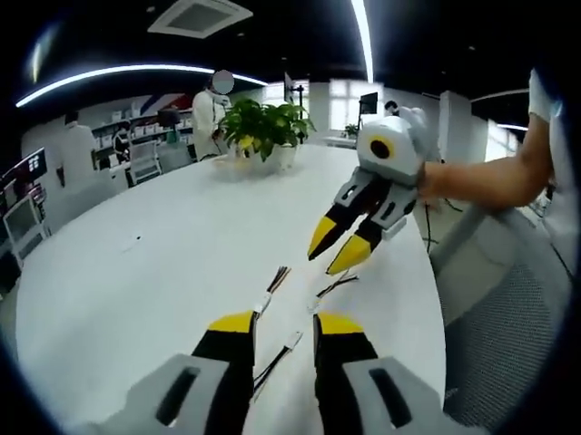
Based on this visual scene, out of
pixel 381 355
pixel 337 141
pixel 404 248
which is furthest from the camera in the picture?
pixel 337 141

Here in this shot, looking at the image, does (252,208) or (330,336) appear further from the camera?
(252,208)

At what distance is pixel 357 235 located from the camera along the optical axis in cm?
18.3

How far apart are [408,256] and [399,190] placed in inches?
6.98

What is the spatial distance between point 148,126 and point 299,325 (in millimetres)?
5925

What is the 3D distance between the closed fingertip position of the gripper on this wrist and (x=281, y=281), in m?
0.139

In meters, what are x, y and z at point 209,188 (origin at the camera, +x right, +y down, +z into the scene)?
(-0.275, -0.125, 0.619)

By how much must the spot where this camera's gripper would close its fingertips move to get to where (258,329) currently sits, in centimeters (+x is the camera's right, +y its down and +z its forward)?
(-3.2, 6.8, 6.8)

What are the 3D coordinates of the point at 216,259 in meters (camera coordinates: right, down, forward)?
(-0.119, 0.058, 0.298)

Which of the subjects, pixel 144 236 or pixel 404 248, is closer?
pixel 404 248

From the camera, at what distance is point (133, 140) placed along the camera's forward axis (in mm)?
3451

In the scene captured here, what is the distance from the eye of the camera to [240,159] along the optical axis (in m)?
0.697

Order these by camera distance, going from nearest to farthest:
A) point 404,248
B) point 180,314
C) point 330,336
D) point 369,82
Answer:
point 330,336
point 180,314
point 404,248
point 369,82

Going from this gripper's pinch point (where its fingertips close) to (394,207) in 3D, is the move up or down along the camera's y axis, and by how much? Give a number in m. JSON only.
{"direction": "up", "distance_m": 0.069}

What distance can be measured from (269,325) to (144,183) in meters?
0.985

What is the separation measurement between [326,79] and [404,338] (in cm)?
599.8

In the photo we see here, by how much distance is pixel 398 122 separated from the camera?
0.154 metres

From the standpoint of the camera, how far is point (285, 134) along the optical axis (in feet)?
2.209

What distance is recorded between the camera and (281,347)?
6.78 inches

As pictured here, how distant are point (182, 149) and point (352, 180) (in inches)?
111.77

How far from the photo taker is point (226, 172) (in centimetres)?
71.7

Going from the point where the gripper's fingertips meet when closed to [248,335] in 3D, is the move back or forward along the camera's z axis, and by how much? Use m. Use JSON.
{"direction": "back", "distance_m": 0.048}

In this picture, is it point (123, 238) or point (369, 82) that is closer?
point (123, 238)

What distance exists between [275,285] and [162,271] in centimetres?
19.1

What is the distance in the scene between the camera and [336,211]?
0.683 feet

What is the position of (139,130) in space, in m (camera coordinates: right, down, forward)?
(-4.019, -2.535, 3.511)

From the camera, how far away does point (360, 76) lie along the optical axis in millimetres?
3825
